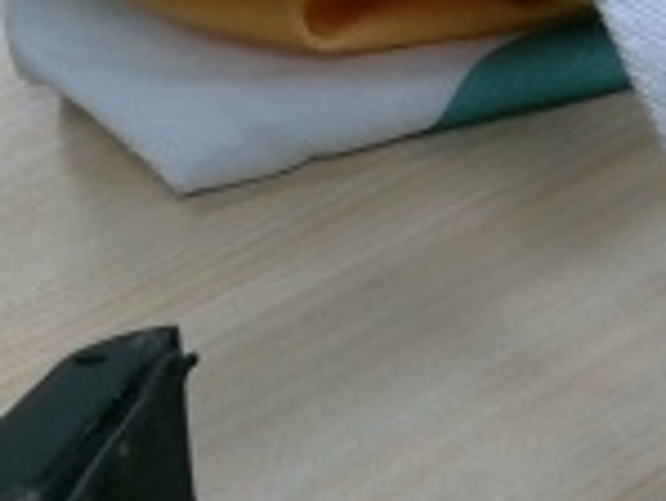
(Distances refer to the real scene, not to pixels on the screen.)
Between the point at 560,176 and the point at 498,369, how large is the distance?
0.140 ft

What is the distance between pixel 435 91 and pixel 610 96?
3.7 cm

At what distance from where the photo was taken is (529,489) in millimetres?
146

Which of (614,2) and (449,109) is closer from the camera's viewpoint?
(614,2)

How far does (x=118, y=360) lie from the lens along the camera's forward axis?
0.312ft

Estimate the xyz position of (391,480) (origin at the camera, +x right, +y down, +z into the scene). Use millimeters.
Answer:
(9, 36, 150)

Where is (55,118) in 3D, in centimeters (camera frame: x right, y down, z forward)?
(-5.4, -2.6, 20.0)

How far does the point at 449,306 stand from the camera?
16.7cm

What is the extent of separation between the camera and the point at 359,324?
16.6cm

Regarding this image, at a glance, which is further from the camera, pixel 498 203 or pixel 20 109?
pixel 20 109

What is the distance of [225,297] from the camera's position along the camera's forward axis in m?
0.172

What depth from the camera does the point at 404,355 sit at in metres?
0.162

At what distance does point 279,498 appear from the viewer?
5.91 inches

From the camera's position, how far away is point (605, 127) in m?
0.186

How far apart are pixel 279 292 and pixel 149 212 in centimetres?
3.1

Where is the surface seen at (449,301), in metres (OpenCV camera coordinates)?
(0.020, 0.009, 0.167)

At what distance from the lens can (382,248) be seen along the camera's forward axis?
0.574ft

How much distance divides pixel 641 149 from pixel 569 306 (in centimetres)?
3.9

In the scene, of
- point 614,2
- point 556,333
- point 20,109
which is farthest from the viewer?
point 20,109

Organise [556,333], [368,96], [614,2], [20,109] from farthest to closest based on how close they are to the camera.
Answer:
[20,109] → [368,96] → [556,333] → [614,2]

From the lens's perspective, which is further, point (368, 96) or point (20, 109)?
point (20, 109)

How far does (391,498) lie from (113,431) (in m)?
0.074

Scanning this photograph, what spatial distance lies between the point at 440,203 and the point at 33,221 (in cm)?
7.5
